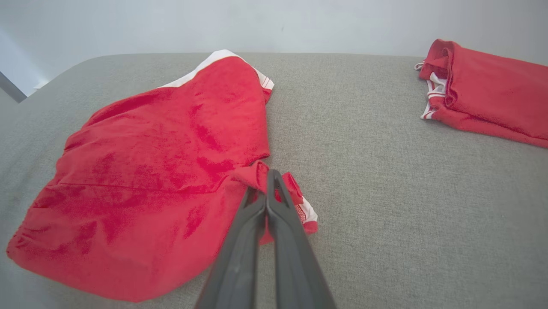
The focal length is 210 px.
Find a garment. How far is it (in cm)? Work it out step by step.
Pixel: (162, 171)
Opposite edges: (74, 287), (244, 60)
Span in pixels = √((244 - 74)² + (287 - 60)²) = 284 px
Actual span ≈ 28.8 cm
Depth = focal length × actual span / span in pixels = 210 × 28.8 / 284 = 21.3 cm
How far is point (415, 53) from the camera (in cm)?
49.2
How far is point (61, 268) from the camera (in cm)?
16.1
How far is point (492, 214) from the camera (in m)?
0.18
